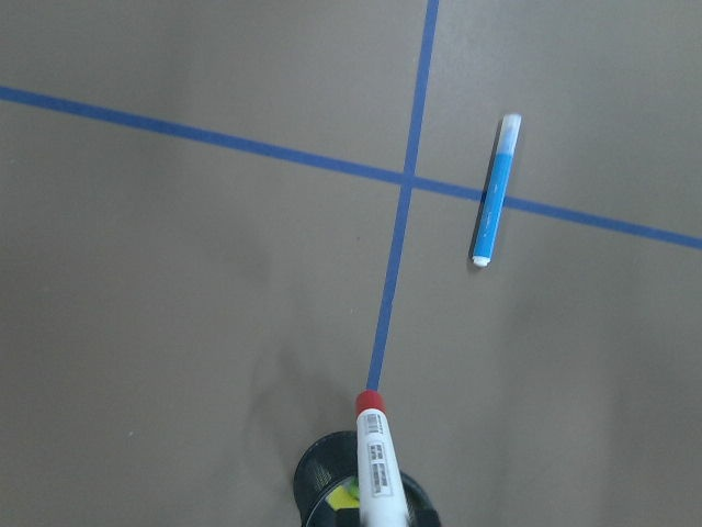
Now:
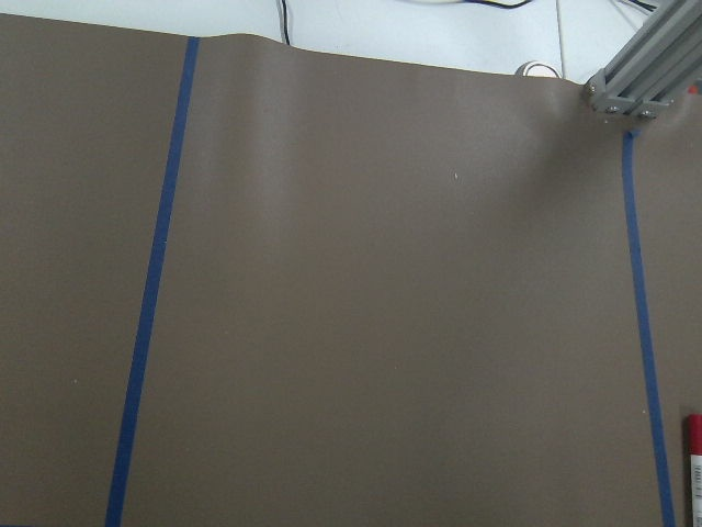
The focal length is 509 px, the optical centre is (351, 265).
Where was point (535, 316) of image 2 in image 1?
out of view
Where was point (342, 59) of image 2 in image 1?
out of view
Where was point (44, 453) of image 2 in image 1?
out of view
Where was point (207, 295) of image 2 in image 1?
out of view
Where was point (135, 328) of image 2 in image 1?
out of view
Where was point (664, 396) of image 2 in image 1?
[437, 54]
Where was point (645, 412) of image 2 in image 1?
[416, 63]
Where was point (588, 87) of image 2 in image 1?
out of view
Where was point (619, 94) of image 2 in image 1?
out of view
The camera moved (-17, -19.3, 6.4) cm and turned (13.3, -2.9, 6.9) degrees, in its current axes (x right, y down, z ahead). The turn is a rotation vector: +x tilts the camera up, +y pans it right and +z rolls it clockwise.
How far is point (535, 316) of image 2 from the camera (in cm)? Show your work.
In image 1: out of view, so can't triangulate
Depth by eye ~ 41.5 cm
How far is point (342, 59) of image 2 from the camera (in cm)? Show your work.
In image 1: out of view, so can't triangulate
Depth by eye ~ 46.2 cm
